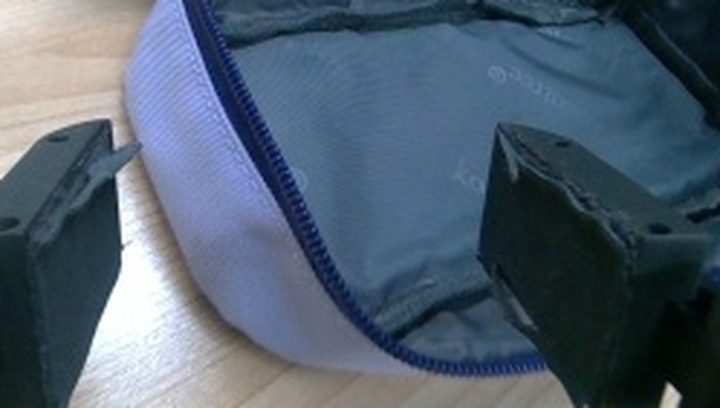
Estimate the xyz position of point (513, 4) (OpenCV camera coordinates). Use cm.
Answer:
(5.6, -7.5, 24.2)

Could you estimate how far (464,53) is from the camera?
0.218m

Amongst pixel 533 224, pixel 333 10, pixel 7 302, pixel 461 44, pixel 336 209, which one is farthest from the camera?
pixel 461 44

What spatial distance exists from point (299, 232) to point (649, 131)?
16.7 cm

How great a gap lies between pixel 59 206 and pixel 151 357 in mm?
69

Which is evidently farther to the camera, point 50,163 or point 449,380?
point 449,380

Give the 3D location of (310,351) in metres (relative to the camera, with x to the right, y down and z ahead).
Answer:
(-0.011, 0.031, 0.133)

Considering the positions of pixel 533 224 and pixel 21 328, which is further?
pixel 533 224

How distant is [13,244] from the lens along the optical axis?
0.066 metres

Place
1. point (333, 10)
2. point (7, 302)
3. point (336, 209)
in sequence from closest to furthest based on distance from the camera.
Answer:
point (7, 302), point (336, 209), point (333, 10)

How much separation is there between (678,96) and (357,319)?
195 millimetres

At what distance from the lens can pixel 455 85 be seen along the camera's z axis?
0.208 m

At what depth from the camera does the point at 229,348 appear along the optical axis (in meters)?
0.144

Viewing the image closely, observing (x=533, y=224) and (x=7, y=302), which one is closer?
(x=7, y=302)

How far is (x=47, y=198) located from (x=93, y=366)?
0.224 feet

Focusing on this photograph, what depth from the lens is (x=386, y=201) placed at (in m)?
0.172

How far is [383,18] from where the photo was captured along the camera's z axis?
20.7 centimetres

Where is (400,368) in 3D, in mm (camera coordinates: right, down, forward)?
(7, 31, 122)

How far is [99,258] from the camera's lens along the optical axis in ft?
0.287

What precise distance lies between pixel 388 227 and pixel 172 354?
6.4 cm

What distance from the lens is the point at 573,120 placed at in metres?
0.225

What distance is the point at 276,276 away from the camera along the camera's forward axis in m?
0.124

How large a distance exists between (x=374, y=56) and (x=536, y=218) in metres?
0.116
